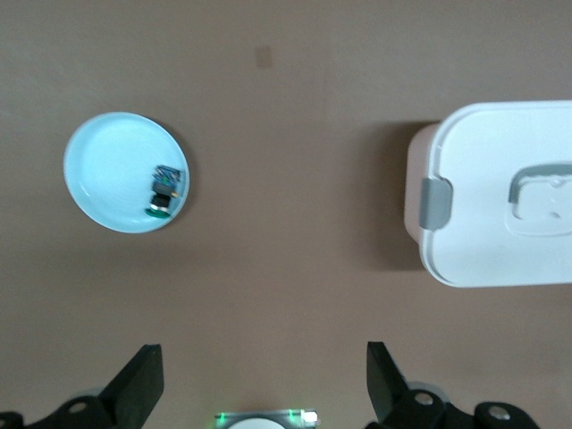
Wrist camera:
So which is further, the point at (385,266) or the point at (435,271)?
the point at (385,266)
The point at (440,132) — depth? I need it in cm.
40.9 centimeters
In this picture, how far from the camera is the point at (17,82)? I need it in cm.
50.6 centimeters
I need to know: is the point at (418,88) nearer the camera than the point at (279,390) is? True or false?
true
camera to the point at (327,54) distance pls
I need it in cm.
52.2 centimeters
